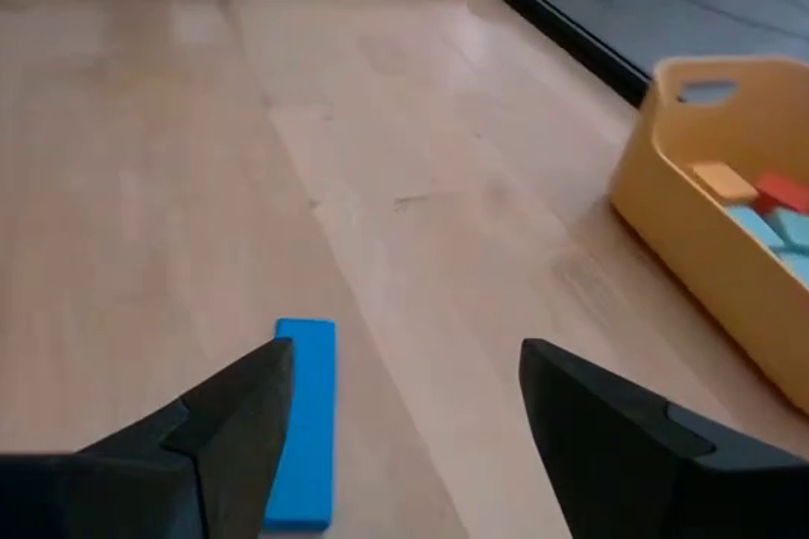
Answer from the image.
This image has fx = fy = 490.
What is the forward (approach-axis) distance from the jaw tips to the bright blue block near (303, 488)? Roughly 2.7 cm
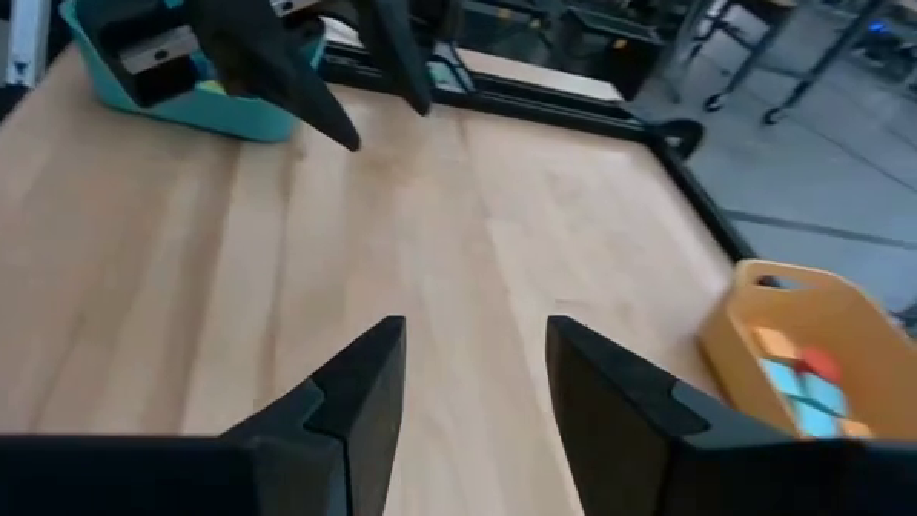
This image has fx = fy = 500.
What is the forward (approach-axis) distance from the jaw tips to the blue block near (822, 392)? Roughly 24.4 cm
